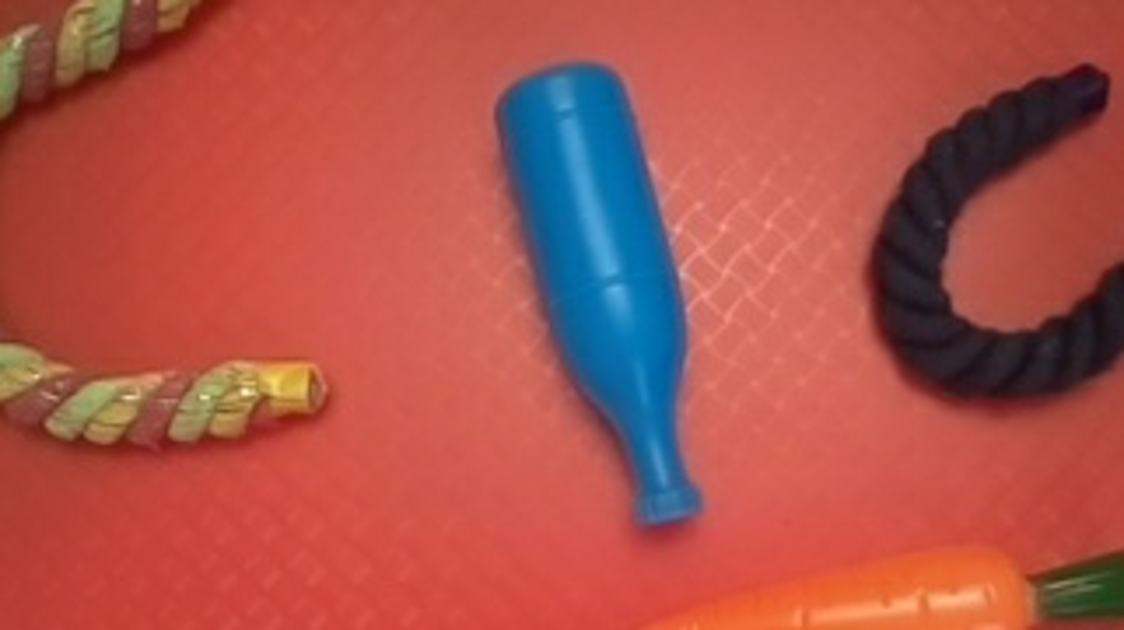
1. How wide should I open the fingers to get around the blue bottle near (x=593, y=288)? In cm, please.
3.3
2. I want to know how far the blue bottle near (x=593, y=288) is from the camera. In cm, please.
27.9
